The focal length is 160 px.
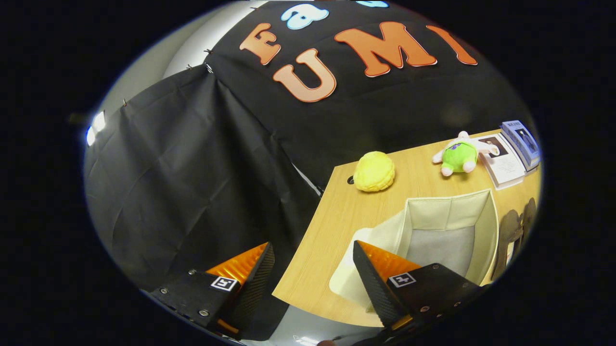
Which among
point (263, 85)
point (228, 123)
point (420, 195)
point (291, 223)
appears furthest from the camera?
point (291, 223)

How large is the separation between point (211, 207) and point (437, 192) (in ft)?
3.094

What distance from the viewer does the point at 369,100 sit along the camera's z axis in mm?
585

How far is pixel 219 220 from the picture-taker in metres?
0.674

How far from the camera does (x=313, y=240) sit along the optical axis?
21.52 inches

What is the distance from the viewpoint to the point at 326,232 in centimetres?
54.7

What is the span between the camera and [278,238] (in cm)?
88.0

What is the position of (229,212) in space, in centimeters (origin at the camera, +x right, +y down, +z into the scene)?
(-42.4, 19.6, 71.5)

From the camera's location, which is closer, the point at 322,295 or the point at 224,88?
the point at 322,295

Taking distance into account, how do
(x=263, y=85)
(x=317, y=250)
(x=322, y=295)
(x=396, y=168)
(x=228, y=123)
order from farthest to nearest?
(x=228, y=123) > (x=263, y=85) > (x=396, y=168) > (x=317, y=250) > (x=322, y=295)

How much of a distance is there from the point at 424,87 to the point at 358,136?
17.82 inches

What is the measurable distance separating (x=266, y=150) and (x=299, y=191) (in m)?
0.357

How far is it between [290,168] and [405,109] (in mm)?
753

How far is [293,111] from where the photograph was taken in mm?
792

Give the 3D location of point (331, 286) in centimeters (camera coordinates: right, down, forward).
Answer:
(5.4, 34.5, 34.3)

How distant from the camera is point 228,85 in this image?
0.767 m

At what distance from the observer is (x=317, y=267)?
0.431 meters

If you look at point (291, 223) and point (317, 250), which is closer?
point (317, 250)

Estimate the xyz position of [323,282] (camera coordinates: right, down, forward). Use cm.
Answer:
(3.3, 35.1, 37.0)

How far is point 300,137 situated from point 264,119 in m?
0.276

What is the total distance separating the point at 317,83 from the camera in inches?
24.23

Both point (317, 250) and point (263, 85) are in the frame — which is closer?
point (317, 250)

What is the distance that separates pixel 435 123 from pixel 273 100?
0.856m
